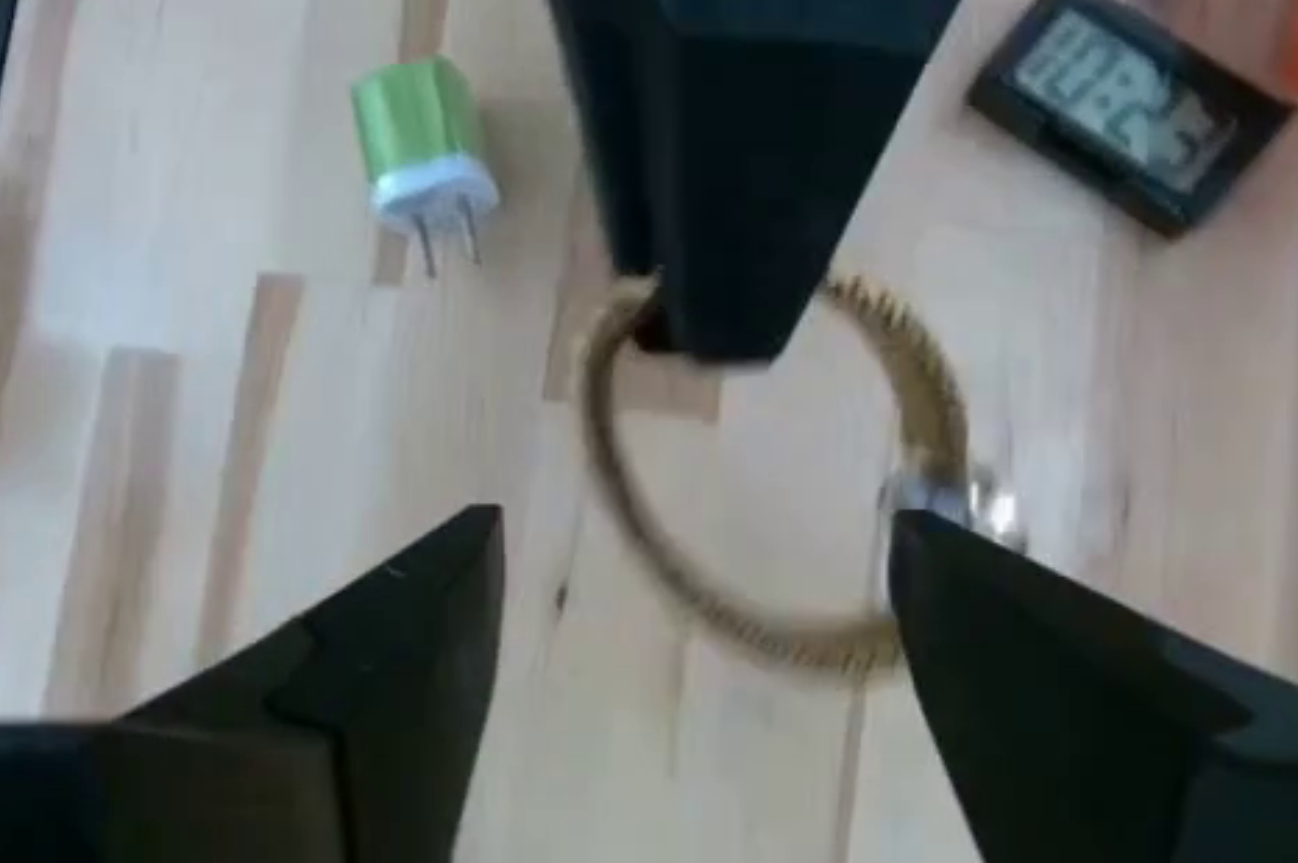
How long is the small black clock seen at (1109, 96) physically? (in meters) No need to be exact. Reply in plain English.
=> Tip to tip, the small black clock seen at (1109, 96) measures about 0.06 metres.
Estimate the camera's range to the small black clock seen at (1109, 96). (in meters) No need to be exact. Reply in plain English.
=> The distance between the lens and the small black clock seen at (1109, 96) is 0.21 metres.
